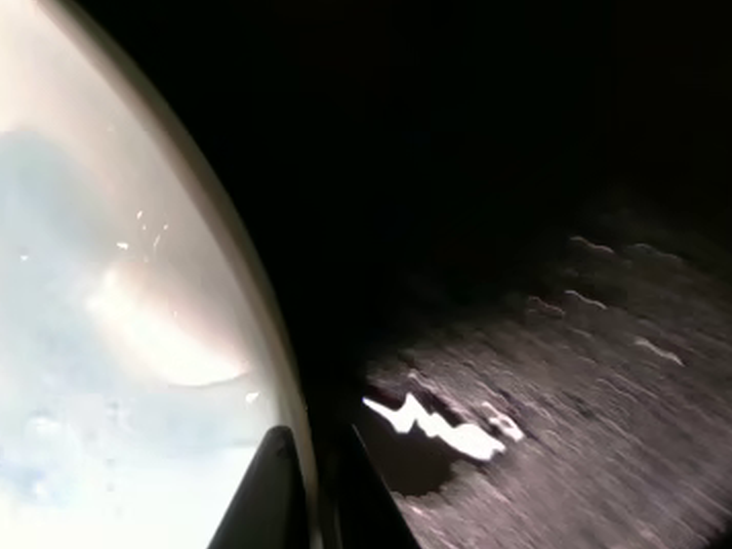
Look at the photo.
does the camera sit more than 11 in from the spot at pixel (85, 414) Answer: no
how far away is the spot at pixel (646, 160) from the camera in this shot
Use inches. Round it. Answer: 3 in
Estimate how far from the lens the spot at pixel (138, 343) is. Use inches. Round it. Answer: 4 in
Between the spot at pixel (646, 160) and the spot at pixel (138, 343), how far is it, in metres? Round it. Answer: 0.08 m
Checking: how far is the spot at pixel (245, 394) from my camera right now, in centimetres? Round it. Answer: 11 cm
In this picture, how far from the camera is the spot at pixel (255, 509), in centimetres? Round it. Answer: 7 cm
